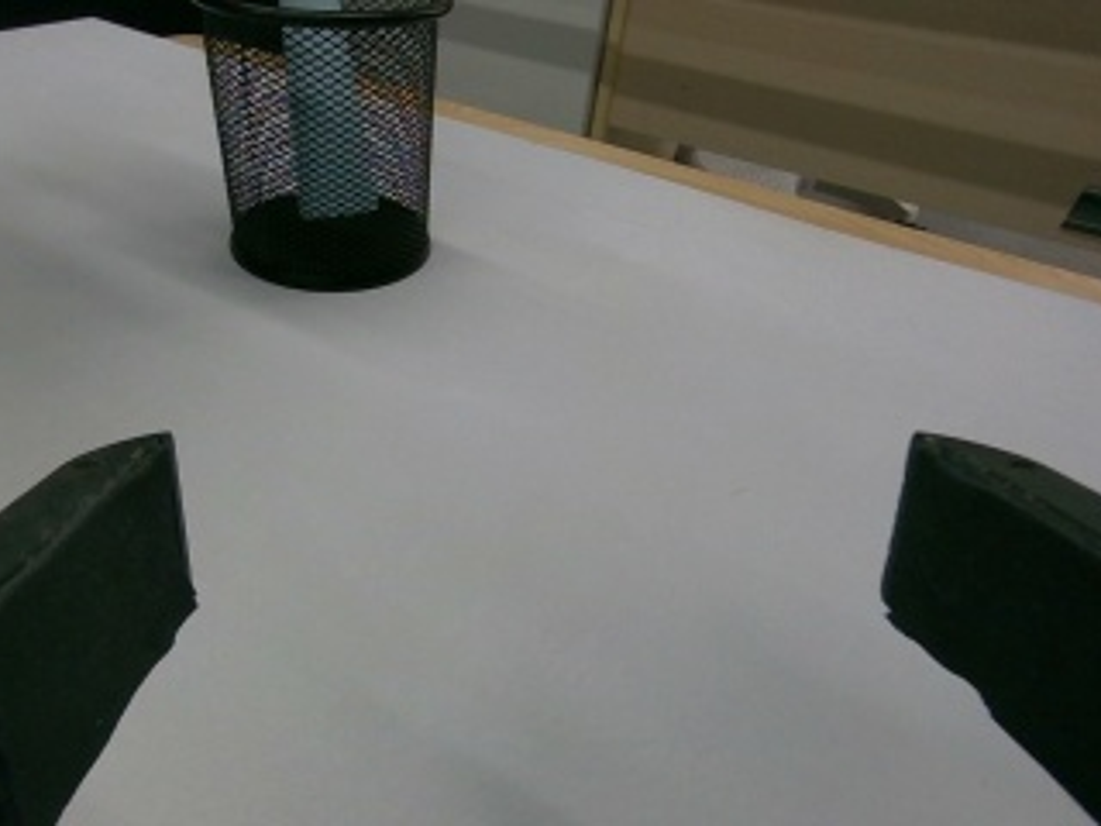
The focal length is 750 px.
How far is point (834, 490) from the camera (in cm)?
22.3
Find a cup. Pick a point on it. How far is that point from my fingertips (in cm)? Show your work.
Where the fingertips would meet: pixel (525, 469), depth ≈ 11.2 cm
Cup: pixel (328, 146), depth ≈ 25.6 cm
Ahead = object depth − fingertip depth = 25.6 − 11.2 = 14.4 cm
Right of the fingertips ≈ -5.6 cm
Down from the fingertips ≈ -10.1 cm
Total distance = √(ahead² + right² + down²) = √(14.4² + (-5.6)² + (-10.1)²) = 18.5 cm
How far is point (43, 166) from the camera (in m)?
0.361
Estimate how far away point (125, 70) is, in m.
0.496
